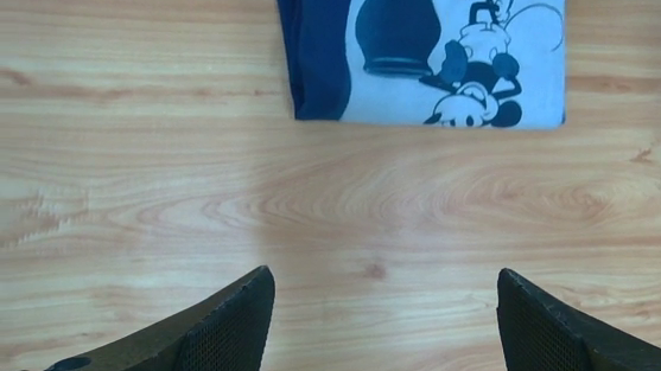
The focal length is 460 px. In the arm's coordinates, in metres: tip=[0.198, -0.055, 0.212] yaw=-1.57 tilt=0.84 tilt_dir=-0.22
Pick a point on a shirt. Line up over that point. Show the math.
Shirt: at (426, 25)
Going straight down, the gripper lands at: (323, 232)
Gap right in the image ~ 0.066 m
Gap up in the image ~ 0.145 m
Image right, in the arm's axes = (cos(yaw), sin(yaw)) = (cos(-1.57), sin(-1.57)) = (0.001, -1.000)
Image up, in the arm's axes = (-sin(yaw), cos(yaw)) = (1.000, 0.001)
Move = gap right * image right + gap up * image up = 0.066 * (0.001, -1.000) + 0.145 * (1.000, 0.001) = (0.145, -0.066) m
Goal = tip + move = (0.198, -0.055) + (0.145, -0.066) = (0.343, -0.121) m
Distance to move = sqrt(0.145**2 + (-0.066)**2) = 0.159 m
Lined up before moving (within 0.02 m)? 0.159 >= 0.02, so no
